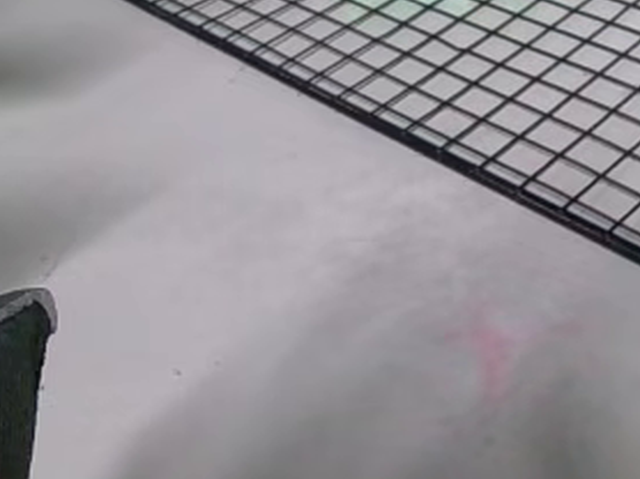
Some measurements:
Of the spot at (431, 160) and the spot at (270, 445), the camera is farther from the spot at (431, 160).
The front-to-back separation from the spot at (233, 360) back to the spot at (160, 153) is 54 millimetres.
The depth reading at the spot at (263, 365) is 195 millimetres.
